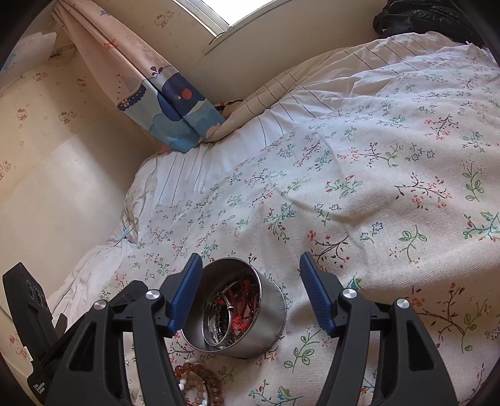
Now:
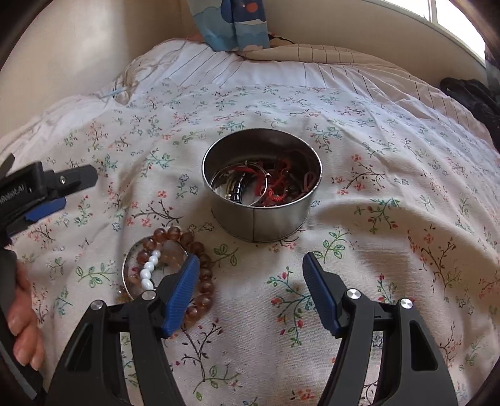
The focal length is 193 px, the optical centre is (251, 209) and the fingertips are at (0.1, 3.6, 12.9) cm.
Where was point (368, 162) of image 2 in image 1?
[323, 235]
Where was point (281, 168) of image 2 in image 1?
[243, 289]
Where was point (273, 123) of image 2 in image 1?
[237, 230]
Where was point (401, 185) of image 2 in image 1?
[368, 244]
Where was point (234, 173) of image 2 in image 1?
[216, 305]
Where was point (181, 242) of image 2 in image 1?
[194, 372]
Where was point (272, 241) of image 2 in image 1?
[260, 354]
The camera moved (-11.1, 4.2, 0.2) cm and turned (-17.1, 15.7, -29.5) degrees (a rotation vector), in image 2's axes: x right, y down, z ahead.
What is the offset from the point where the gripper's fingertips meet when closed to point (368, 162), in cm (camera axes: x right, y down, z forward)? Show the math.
Same point in image 1: (323, 235)
Lens distortion: too large to triangulate
Depth by eye ≈ 17.2 cm
Right of the camera ≈ 12.4 cm
Down from the camera ≈ -5.0 cm
From the fingertips = (right, down, depth) − fingertips = (12.4, -5.0, 17.2) − (0.1, 3.6, 12.9) = (12.3, -8.6, 4.3) cm
Would closing now pinch that exact spot? no
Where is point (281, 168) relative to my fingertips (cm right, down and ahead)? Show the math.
Same point in image 1: (243, 289)
Lens distortion: small
With the camera's turn undone = (243, 289) rotated by (17.1, -15.7, 29.5) degrees = (167, 205)
Shift in x = 167 − 281 = -114 px
Pixels from centre = 167 − 251 = -84 px
Depth = (focal length × move right − pixels from centre × move ahead) / shift = (193 × (-11.1) − (-84) × 0.2) / (-114) = (-2142.3 − (-16.8)) / (-114) = -2125.5 / (-114) = 18.6 cm
Right of the camera ≈ 3.0 cm
Down from the camera ≈ -4.1 cm
From the fingertips = (right, down, depth) − fingertips = (3.0, -4.1, 18.6) − (0.1, 3.6, 12.9) = (2.9, -7.7, 5.7) cm
Would closing now pinch that exact spot? no
